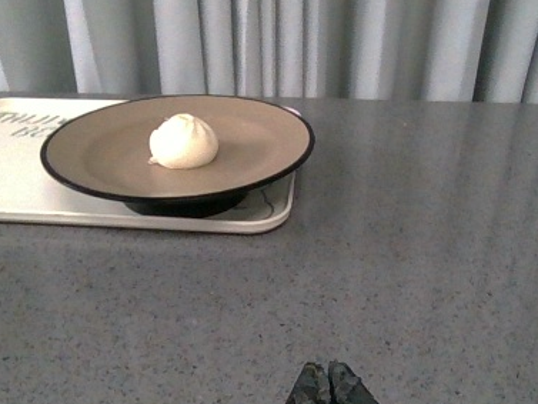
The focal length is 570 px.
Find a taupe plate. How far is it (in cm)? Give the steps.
Location: (99, 153)
Endpoints: (42, 155), (308, 155)
Size in the image = 308 − 42 = 266 px
Real size ≈ 21.1 cm
Distance = focal length × real size ÷ size in the image = 570 × 21.1 ÷ 266 = 45.2 cm
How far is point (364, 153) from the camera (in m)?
0.586
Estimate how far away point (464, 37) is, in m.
0.675
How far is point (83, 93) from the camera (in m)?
0.747
